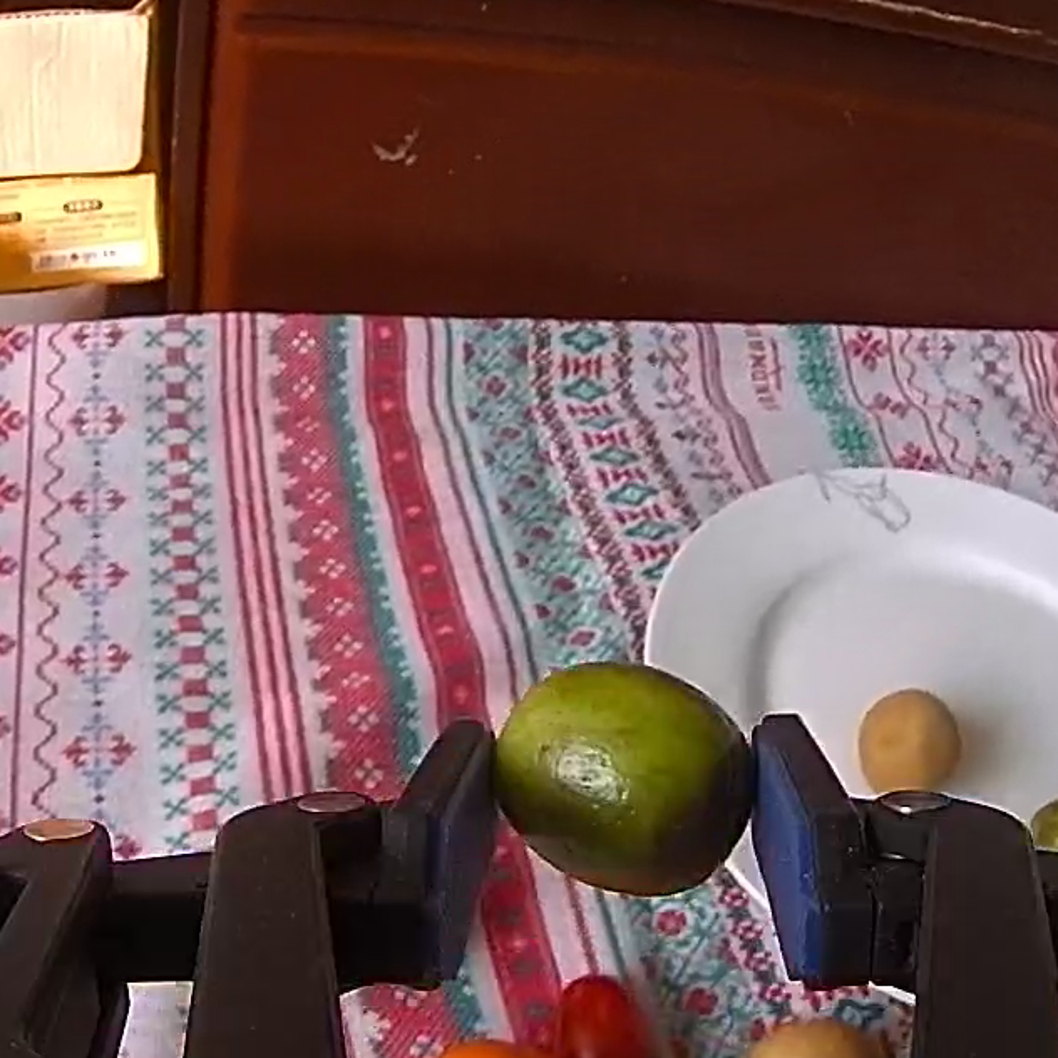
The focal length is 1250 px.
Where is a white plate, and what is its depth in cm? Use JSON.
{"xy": [821, 595], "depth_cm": 37.3}
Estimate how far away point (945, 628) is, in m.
0.375
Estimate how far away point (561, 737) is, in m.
0.140
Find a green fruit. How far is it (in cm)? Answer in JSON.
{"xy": [616, 769], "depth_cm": 13.7}
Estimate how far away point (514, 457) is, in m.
0.396
